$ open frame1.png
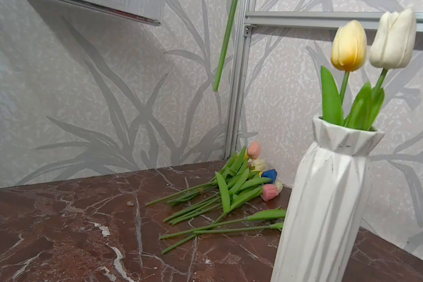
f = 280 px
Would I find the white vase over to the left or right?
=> right
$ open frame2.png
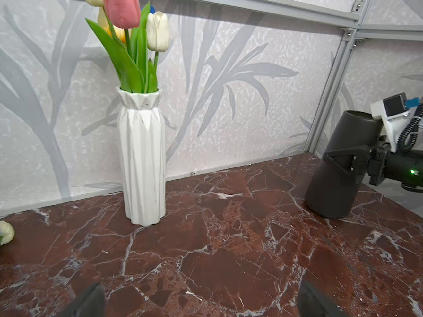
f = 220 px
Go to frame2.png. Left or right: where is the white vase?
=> left
